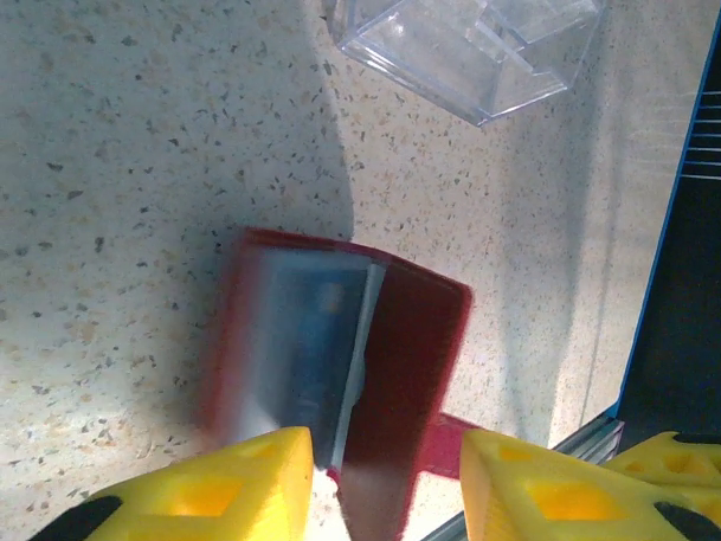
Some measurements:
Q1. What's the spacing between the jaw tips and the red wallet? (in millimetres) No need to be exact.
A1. about 53 mm

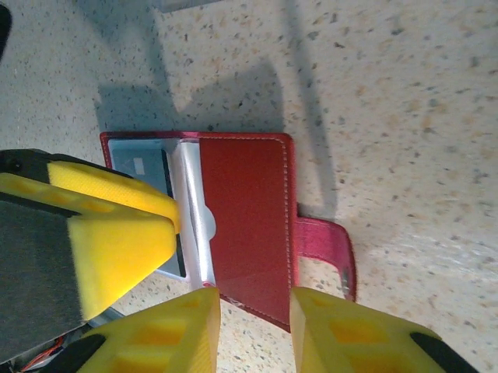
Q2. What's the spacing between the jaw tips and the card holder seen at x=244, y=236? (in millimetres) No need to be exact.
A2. about 70 mm

